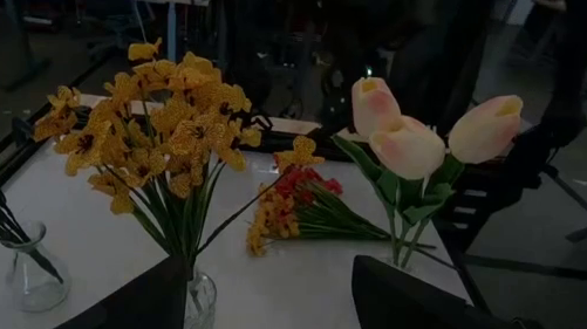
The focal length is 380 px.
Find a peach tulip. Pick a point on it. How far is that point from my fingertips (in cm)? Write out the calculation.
Where the fingertips would meet: pixel (274, 275), depth ≈ 11.0 cm
Peach tulip: pixel (485, 130), depth ≈ 22.0 cm
Forward = object depth - fingertip depth = 22.0 - 11.0 = 11.0 cm
Right of the fingertips ≈ 13.4 cm
Down from the fingertips ≈ -6.5 cm
Distance = √(forward² + right² + down²) = √(11.0² + 13.4² + (-6.5)²) = 18.5 cm
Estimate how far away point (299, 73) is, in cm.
322.1
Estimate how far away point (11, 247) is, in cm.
36.9
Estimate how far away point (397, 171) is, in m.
0.26
